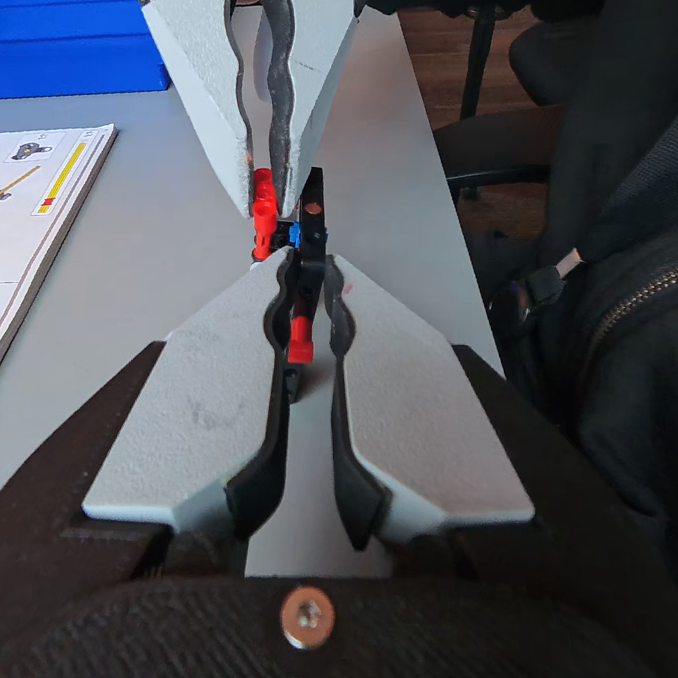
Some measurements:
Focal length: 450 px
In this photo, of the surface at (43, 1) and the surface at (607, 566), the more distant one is the surface at (43, 1).
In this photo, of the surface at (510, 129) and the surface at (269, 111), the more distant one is the surface at (510, 129).
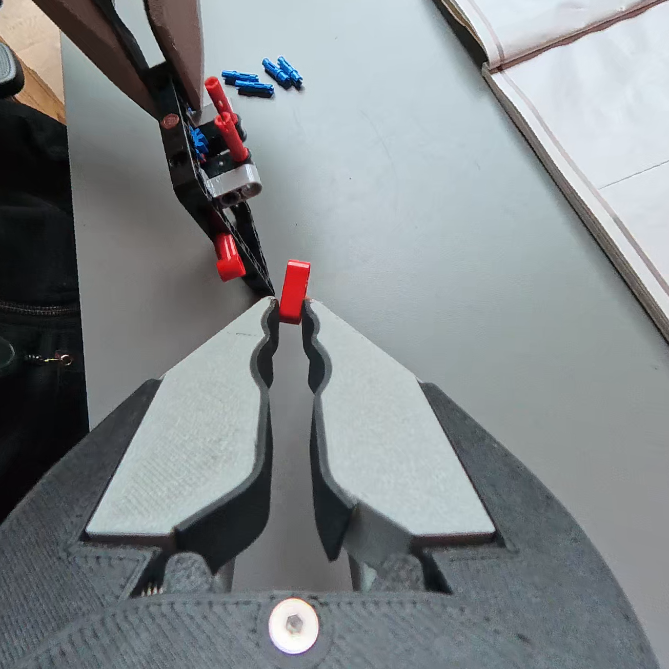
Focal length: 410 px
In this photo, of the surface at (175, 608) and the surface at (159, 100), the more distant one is the surface at (159, 100).
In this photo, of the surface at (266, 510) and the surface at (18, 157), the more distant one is the surface at (18, 157).
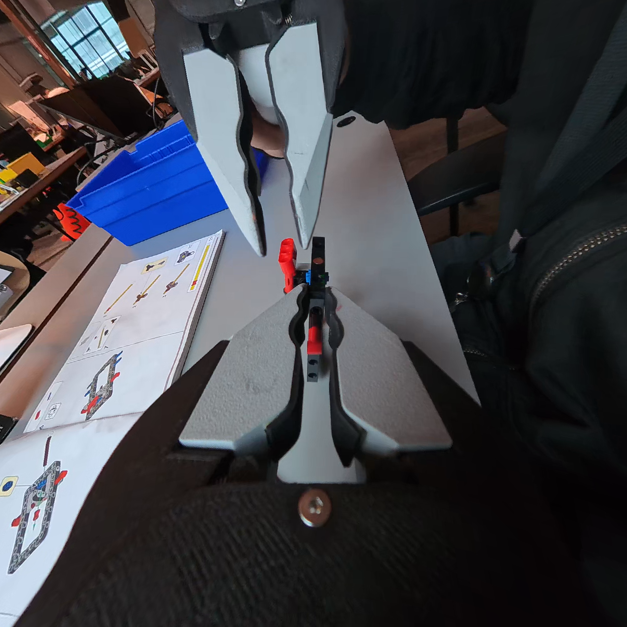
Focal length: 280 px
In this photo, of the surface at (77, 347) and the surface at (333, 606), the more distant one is the surface at (77, 347).
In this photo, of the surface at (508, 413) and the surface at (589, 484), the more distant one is the surface at (508, 413).
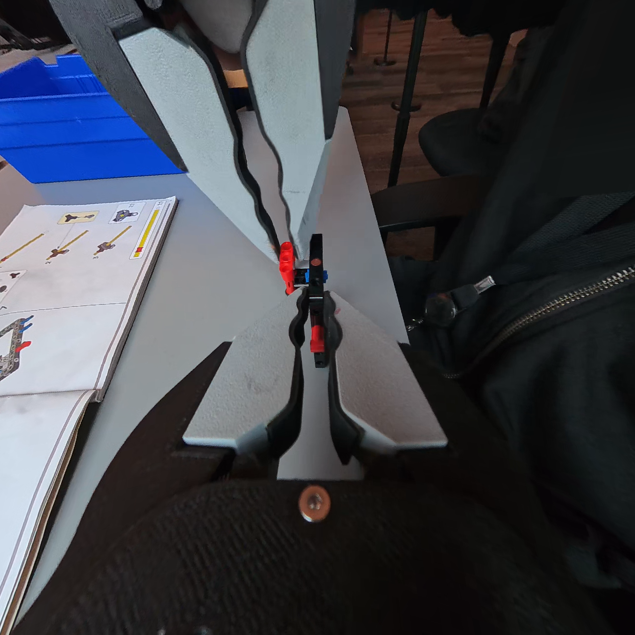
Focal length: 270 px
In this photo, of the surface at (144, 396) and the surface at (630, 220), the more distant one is the surface at (144, 396).
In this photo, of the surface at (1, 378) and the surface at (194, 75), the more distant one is the surface at (1, 378).
